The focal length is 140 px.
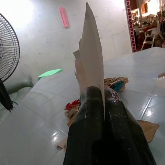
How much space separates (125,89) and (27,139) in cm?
30.1

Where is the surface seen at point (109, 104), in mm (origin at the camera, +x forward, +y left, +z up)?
(74, -15, -12)

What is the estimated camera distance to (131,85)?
17.67 inches

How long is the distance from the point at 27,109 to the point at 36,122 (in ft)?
0.401

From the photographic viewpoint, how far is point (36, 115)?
1.409 feet

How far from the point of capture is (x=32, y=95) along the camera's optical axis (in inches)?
24.93

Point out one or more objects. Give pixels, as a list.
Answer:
- white paper scrap (90, 51)

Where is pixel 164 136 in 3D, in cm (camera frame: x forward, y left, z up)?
(22.8, -13.9, -9.1)

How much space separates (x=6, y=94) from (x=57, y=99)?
49.8cm

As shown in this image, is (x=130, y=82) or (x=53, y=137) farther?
(x=130, y=82)

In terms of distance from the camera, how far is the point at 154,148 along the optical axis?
213 millimetres

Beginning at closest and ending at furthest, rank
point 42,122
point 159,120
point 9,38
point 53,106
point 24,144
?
point 159,120 → point 24,144 → point 42,122 → point 53,106 → point 9,38

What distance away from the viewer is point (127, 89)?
0.429 metres

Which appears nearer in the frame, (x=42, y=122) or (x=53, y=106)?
(x=42, y=122)

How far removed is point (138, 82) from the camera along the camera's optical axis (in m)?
0.450

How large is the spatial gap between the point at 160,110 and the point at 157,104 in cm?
2.5

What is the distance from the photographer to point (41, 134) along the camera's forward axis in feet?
1.096

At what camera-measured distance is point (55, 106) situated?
1.507 ft
